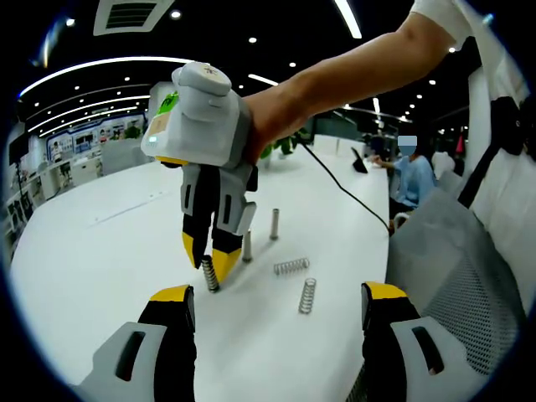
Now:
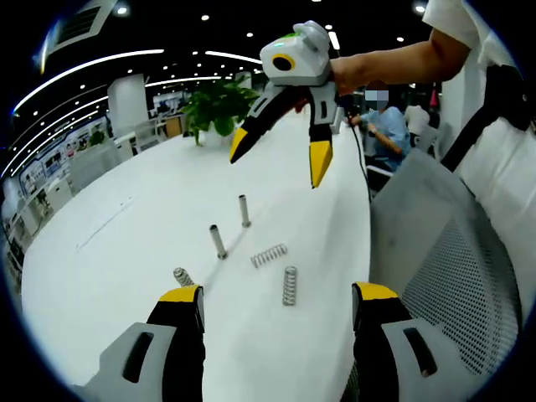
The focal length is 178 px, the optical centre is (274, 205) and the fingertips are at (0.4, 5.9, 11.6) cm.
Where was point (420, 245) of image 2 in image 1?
[433, 274]
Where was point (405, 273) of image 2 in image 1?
[422, 300]
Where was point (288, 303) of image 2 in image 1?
[304, 312]
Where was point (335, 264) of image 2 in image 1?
[353, 280]
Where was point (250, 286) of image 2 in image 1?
[270, 292]
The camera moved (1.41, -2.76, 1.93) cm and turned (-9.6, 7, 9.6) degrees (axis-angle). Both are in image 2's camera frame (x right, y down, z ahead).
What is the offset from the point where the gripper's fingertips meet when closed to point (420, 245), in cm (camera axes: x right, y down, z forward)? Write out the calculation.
Same point in image 1: (433, 274)
Lens distortion: too large to triangulate
Estimated depth ≈ 18.8 cm
Right of the camera ≈ 20.9 cm
Down from the camera ≈ 5.9 cm
From the fingertips = (right, down, depth) − fingertips = (20.9, 5.9, 18.8) − (0.4, 5.9, 11.6) = (20.5, 0.0, 7.2) cm
Is that point where the fingertips would close? no
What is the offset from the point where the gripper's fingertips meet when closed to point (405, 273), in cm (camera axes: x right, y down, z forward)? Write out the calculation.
Same point in image 1: (422, 300)
Lens distortion: too large to triangulate
Estimated depth ≈ 19.1 cm
Right of the camera ≈ 18.9 cm
Down from the camera ≈ 9.8 cm
From the fingertips = (right, down, depth) − fingertips = (18.9, 9.8, 19.1) − (0.4, 5.9, 11.6) = (18.5, 3.9, 7.5) cm
Is that point where the fingertips would close? no
